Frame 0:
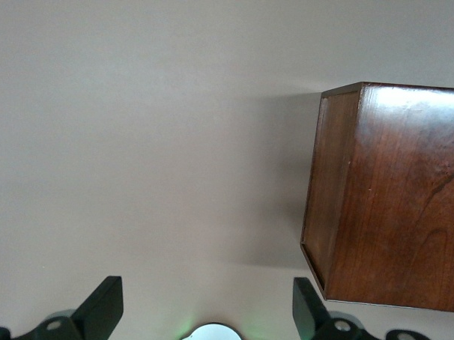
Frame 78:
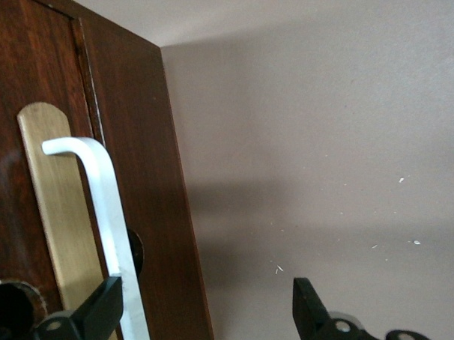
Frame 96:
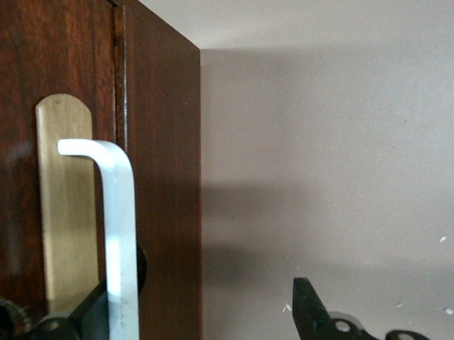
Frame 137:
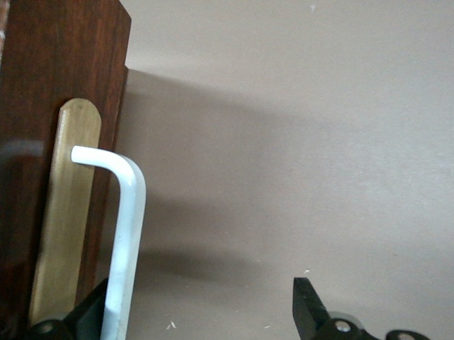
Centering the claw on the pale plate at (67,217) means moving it 64 mm to the left and 48 mm up.
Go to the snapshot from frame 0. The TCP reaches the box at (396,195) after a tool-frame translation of 265 mm to the right, 20 mm up and 269 mm forward.
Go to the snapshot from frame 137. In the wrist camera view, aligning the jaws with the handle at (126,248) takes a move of 31 mm to the left and 39 mm up.
